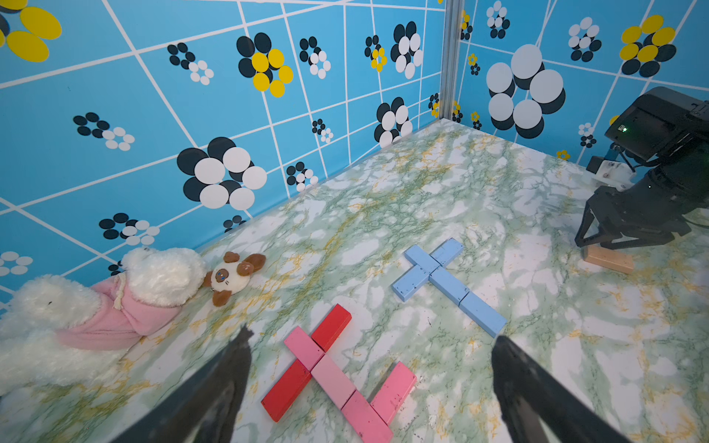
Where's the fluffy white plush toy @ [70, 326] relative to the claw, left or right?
Left.

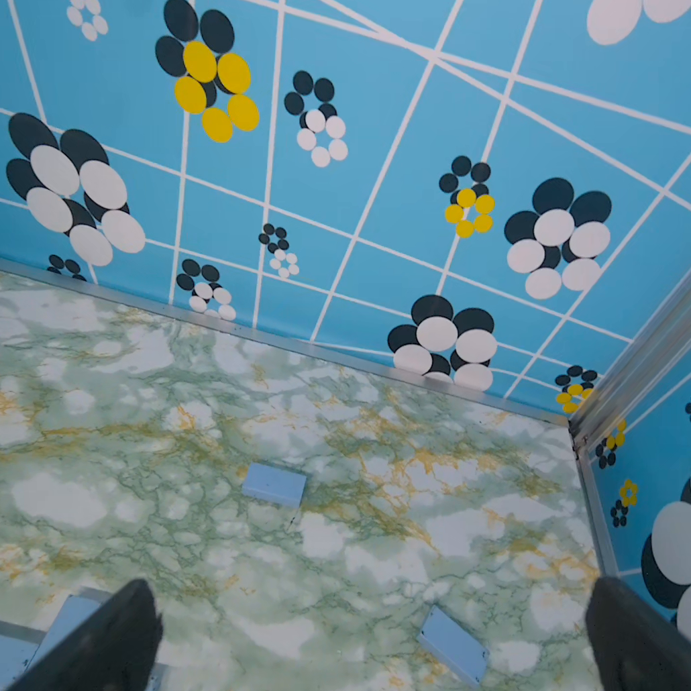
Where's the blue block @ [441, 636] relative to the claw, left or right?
Right.

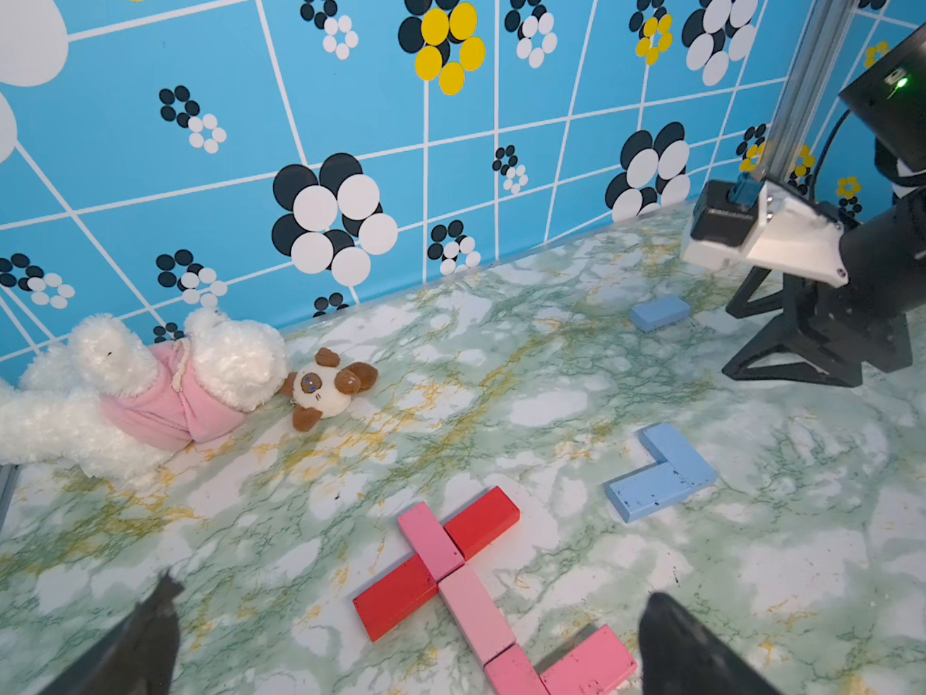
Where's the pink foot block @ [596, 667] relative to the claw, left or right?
Right.

